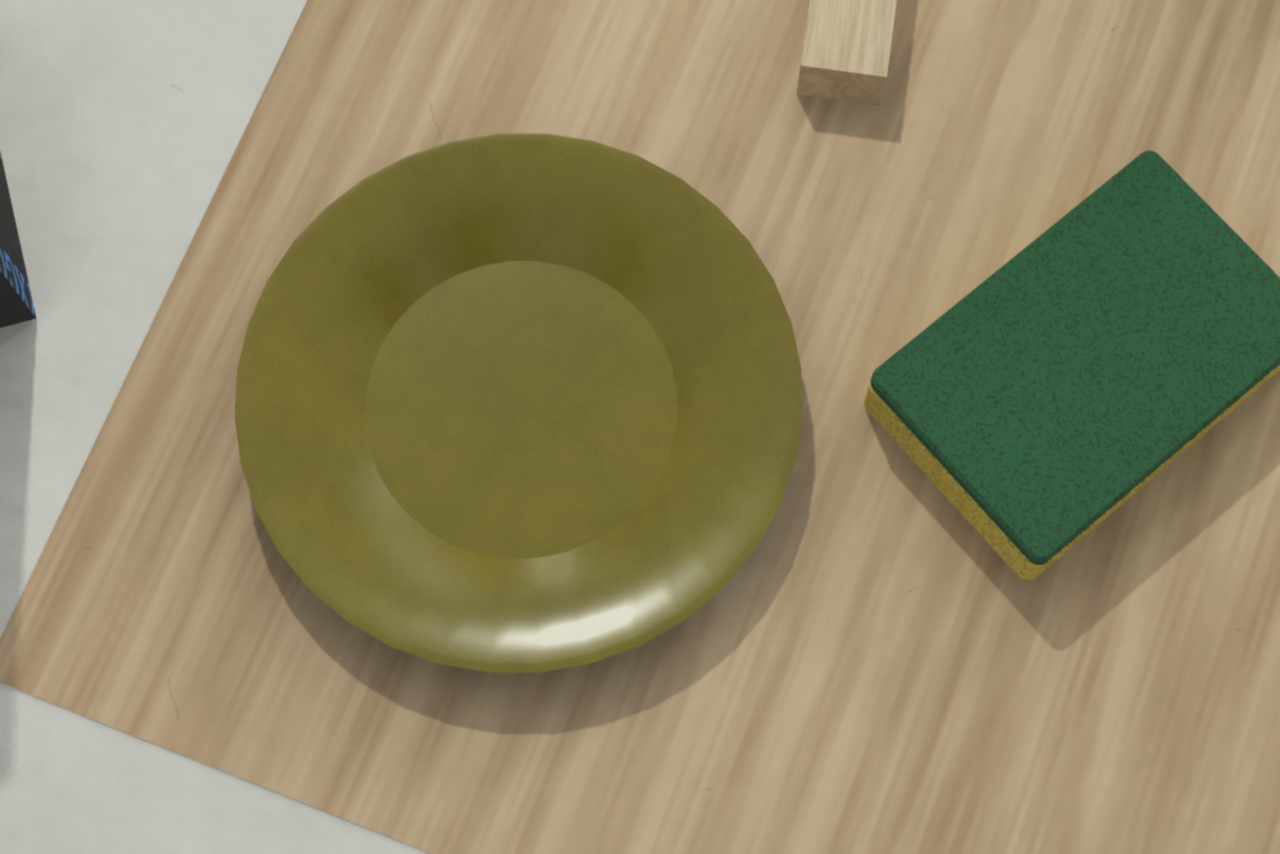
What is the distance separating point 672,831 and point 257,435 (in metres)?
0.157

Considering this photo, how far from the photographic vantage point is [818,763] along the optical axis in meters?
0.607

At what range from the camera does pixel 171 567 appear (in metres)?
0.623

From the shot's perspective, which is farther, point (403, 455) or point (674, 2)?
point (674, 2)

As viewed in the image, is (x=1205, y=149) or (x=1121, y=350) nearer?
(x=1121, y=350)

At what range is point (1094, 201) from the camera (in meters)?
0.629

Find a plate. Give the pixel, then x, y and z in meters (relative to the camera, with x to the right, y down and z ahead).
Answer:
[518,402], at (-0.034, -0.007, 0.633)

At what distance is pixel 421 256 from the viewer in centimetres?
64.2

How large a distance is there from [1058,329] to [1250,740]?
0.123 meters

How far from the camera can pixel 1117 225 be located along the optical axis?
62.7 centimetres

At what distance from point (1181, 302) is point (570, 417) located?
0.566 feet

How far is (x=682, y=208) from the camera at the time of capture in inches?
25.13

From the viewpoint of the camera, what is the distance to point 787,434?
617 mm

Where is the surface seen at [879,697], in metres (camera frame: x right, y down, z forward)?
(0.065, 0.074, 0.612)

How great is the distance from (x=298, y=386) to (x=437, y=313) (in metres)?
0.046

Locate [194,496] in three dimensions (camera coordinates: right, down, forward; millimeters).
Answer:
(-125, 20, 629)

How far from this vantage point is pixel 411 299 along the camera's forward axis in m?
0.642
